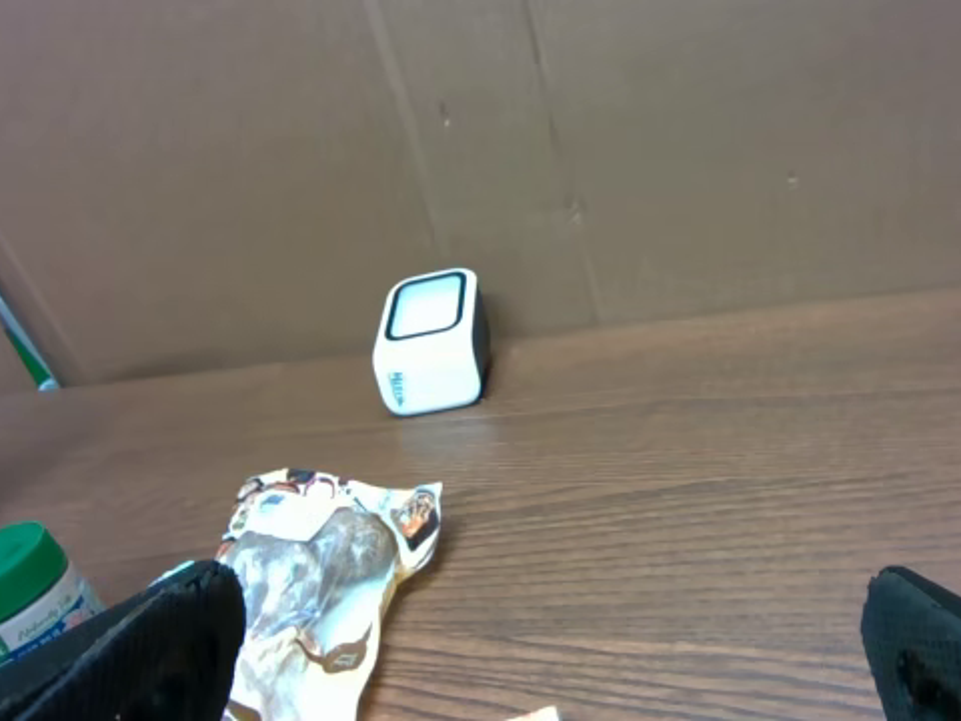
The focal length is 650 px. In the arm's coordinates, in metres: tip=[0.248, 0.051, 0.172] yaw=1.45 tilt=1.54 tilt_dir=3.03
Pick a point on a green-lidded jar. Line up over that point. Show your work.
Green-lidded jar: at (9, 597)
Going straight down, the gripper lands: below the picture
Error right in the picture ≈ -0.315 m
Error up in the picture ≈ 0.169 m
Picture right, in the arm's axes = (cos(yaw), sin(yaw)) = (cos(1.45), sin(1.45)) = (0.121, 0.993)
Picture up, in the arm's axes = (-sin(yaw), cos(yaw)) = (-0.993, 0.121)
Move = error right · picture right + error up · picture up = -0.315 · (0.121, 0.993) + 0.169 · (-0.993, 0.121) = (-0.206, -0.292) m
Goal = tip + move = (0.248, 0.051) + (-0.206, -0.292) = (0.042, -0.241) m
Distance to move = √((-0.206)² + (-0.292)²) = 0.357 m
Lined up to begin with (within 0.02 m)? 0.357 ≥ 0.02, so no
